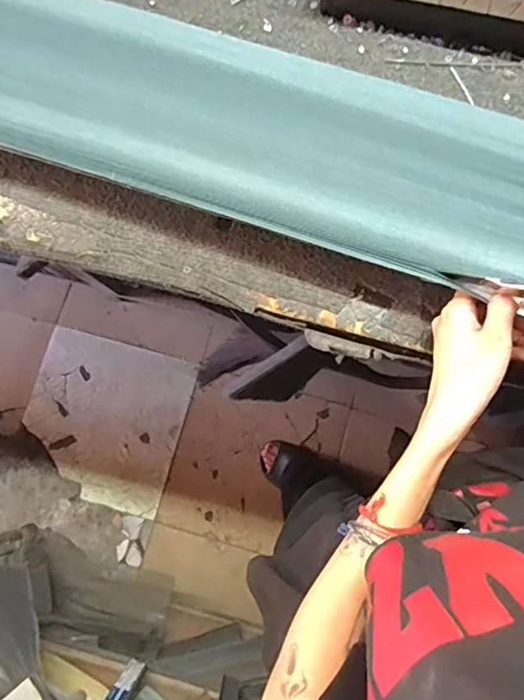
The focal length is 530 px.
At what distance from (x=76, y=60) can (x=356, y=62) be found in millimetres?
245

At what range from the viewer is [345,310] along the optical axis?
44.7 cm

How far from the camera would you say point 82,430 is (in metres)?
1.354

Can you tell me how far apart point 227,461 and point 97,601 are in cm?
40.0

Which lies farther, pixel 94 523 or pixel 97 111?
pixel 94 523

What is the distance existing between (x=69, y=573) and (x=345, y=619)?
958 millimetres

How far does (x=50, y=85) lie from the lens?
43.0cm

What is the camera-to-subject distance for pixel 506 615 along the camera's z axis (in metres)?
0.217

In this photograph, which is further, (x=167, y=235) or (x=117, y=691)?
(x=117, y=691)

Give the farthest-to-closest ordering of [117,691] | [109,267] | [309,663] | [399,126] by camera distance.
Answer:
[117,691] > [109,267] > [399,126] > [309,663]

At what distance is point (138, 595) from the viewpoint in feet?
3.712

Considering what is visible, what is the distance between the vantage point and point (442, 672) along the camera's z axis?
20.5cm

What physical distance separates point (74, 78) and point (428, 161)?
29.7 cm

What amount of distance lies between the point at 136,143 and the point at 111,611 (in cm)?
99.3

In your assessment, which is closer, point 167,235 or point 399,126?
point 399,126

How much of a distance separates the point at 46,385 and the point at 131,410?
0.224 m

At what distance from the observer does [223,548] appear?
1.283m

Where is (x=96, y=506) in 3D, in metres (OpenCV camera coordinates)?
(-0.403, 0.379, 1.313)

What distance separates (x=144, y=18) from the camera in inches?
17.34

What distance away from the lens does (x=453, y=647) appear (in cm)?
21.0

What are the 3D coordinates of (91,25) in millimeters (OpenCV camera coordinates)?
(-143, -272, 434)

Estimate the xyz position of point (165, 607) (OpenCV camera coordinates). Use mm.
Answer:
(-200, 531, 1122)

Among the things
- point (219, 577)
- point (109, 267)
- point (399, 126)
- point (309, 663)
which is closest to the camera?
point (309, 663)
